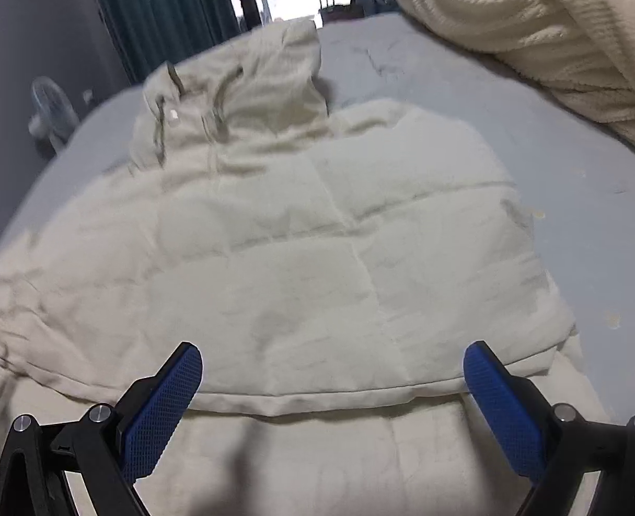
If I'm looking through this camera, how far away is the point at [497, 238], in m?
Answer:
0.166 m
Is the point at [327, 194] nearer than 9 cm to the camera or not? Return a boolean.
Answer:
false
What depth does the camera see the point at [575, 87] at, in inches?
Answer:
12.5 in
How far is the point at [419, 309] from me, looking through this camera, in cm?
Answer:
15.9 cm
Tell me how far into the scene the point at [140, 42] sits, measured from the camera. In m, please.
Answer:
1.593 m
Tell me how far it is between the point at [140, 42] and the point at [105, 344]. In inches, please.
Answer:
92.8 in
